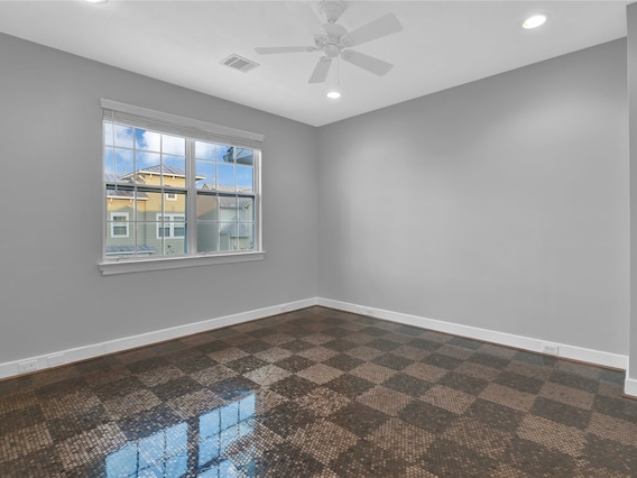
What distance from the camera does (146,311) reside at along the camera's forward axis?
12.3 ft

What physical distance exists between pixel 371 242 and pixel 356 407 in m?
2.77

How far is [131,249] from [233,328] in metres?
1.57

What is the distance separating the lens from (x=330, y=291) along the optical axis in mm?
5511

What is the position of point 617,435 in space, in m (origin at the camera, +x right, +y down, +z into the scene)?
(1.88, 1.24, 2.11)

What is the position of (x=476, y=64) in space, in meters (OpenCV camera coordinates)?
(1.61, -1.78, 3.44)

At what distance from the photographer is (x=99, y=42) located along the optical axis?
3.04 meters

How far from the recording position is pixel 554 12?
2.61 metres

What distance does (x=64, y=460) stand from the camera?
6.29ft

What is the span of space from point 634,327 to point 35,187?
5.15m

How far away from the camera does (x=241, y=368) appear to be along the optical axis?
319cm

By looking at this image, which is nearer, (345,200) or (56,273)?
(56,273)

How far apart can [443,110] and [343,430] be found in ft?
12.1

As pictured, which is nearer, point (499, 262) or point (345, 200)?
point (499, 262)

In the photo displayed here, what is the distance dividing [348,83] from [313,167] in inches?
73.7

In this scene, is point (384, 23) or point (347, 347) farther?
point (347, 347)

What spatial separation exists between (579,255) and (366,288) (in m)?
2.61

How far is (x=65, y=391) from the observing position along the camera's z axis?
8.96 feet

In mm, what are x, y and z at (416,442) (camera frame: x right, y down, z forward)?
(602, 1246, 2062)

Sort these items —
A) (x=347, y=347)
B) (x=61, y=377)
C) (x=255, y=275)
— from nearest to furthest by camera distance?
(x=61, y=377)
(x=347, y=347)
(x=255, y=275)

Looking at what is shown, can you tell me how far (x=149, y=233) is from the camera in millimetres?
3838

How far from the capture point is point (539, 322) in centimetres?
348

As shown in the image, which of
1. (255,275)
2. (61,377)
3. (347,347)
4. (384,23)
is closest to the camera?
(384,23)
